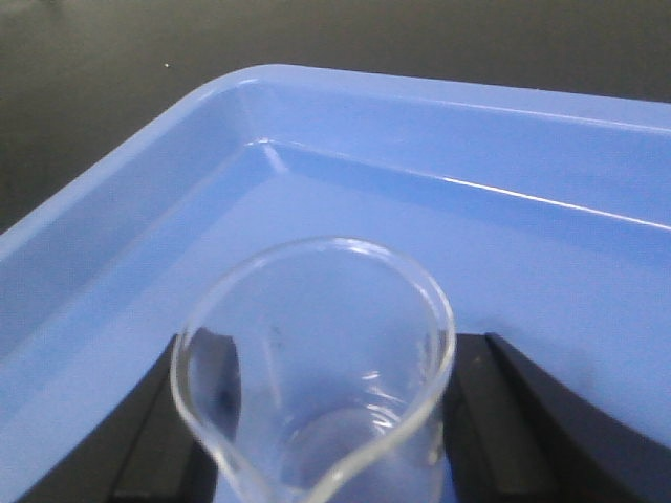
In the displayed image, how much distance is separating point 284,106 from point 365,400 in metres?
0.148

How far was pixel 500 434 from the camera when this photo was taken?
8.4 cm

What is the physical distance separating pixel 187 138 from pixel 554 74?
0.183 meters

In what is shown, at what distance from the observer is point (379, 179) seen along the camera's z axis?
22.2cm

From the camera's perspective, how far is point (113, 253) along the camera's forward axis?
211 mm

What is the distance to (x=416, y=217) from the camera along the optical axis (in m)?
0.205

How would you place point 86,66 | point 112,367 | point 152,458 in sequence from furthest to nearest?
point 86,66 > point 112,367 > point 152,458

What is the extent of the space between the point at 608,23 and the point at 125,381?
29.9 cm

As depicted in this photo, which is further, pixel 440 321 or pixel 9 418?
pixel 9 418

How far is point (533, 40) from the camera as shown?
29.3cm

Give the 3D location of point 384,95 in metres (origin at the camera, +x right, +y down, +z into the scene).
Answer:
(0.019, -0.055, 0.206)

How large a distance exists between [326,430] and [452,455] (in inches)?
1.99

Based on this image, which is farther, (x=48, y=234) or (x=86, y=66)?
(x=86, y=66)

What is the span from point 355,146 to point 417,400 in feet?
0.487

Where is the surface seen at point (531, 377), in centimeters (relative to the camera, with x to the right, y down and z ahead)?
(3.4, 2.5, 9.0)

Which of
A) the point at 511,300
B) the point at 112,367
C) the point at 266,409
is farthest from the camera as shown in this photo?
the point at 112,367

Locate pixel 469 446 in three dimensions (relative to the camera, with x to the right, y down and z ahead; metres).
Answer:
(0.022, 0.035, 0.086)

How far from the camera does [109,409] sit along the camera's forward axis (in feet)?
0.589

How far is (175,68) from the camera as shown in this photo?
386mm

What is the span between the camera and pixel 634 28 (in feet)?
0.908

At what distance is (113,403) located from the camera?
181 millimetres

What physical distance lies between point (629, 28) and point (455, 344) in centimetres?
25.9

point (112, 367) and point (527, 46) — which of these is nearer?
point (112, 367)
